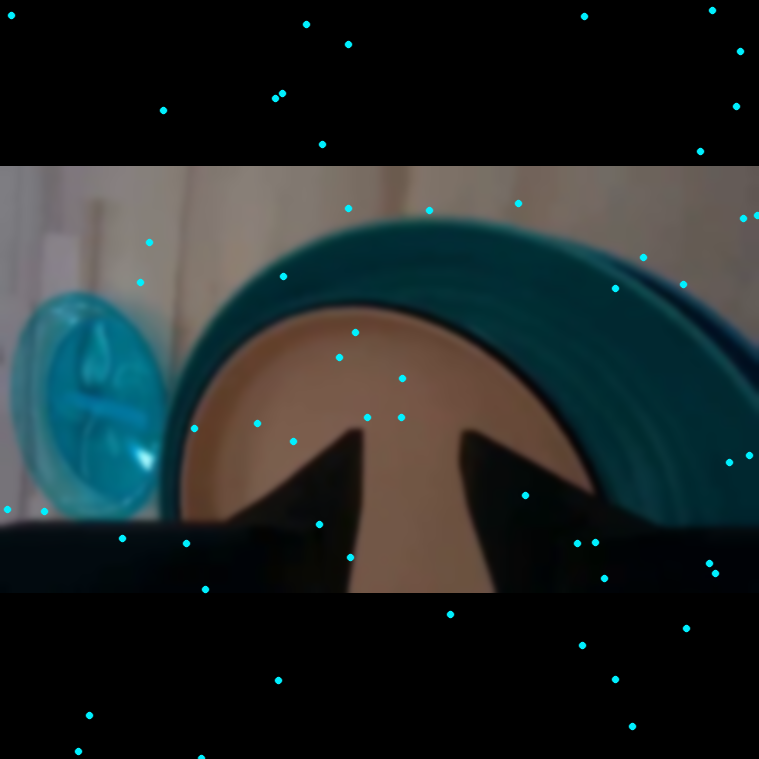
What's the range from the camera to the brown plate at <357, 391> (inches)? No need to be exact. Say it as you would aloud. seven inches
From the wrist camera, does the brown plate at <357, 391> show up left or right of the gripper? left
